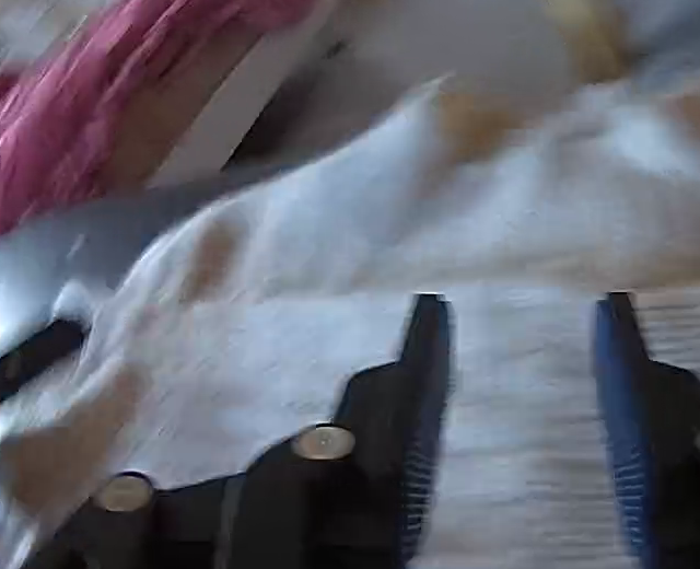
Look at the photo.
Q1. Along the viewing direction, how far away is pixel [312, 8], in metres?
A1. About 1.920 metres

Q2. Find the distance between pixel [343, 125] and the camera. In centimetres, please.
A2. About 170.0 centimetres

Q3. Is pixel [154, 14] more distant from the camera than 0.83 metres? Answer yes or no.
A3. Yes

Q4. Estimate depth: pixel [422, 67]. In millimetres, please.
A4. About 1670 millimetres

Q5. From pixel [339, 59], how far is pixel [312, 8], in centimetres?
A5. About 19.5 centimetres

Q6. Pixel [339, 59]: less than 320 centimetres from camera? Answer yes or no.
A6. Yes

